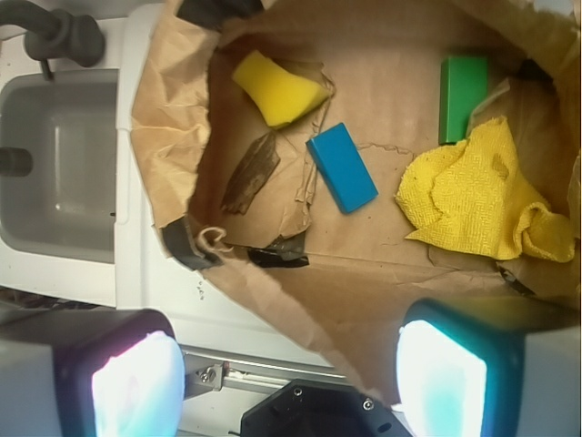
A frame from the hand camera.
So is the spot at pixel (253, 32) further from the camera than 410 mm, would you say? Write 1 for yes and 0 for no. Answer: 0
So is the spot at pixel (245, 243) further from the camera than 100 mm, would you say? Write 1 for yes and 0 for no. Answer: 1
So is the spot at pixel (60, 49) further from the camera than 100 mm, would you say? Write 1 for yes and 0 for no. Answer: 1
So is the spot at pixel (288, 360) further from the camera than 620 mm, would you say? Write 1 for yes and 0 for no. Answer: 0
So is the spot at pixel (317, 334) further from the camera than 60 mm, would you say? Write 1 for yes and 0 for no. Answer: 1
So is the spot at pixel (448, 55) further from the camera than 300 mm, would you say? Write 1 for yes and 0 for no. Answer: 0
